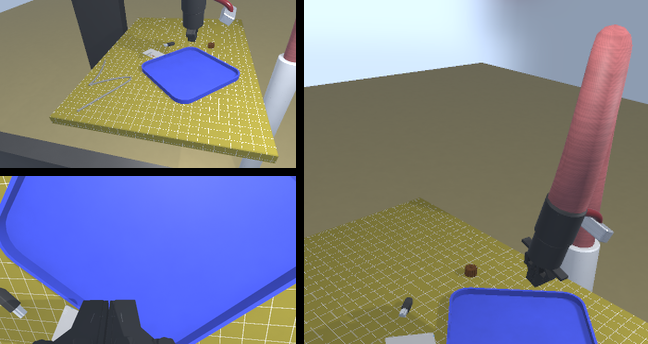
Depth of pixel <180, 291> from the viewer?
Answer: From the viewpoint of this photo, pixel <180, 291> is 260 mm away.
the plug near <9, 302> vs the tray near <171, 211>, which is further away
Answer: Of the plug near <9, 302> and the tray near <171, 211>, the camera is farther from the plug.
Need the farther of pixel <59, 261> and pixel <106, 191> from the camera.
Answer: When pixel <59, 261> and pixel <106, 191> are compared by camera distance, the farther is pixel <59, 261>.
